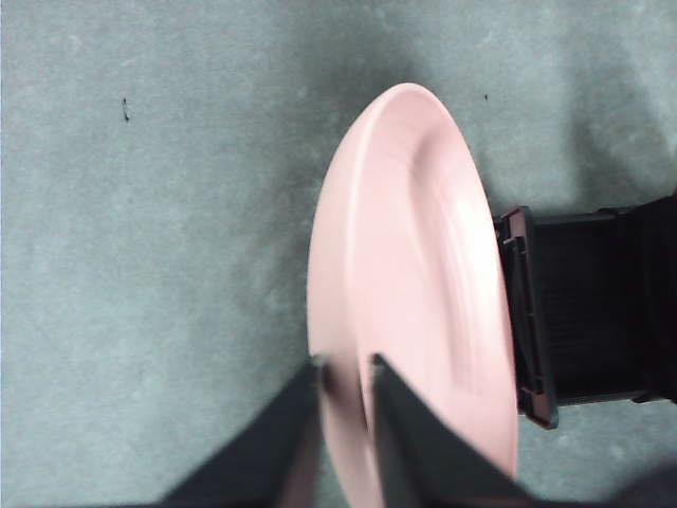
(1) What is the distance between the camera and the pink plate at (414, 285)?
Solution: Roughly 20.4 centimetres.
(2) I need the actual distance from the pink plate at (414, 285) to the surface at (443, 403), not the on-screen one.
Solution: Roughly 5.2 centimetres in a straight line.
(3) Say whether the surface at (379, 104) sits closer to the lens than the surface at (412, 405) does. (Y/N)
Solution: N
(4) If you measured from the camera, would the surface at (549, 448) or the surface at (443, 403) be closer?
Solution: Closer: the surface at (443, 403)
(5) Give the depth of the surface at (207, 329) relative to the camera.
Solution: 29.5 centimetres, roughly.
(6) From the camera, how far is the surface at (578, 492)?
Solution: About 29.2 centimetres.
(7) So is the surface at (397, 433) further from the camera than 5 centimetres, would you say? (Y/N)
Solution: Y
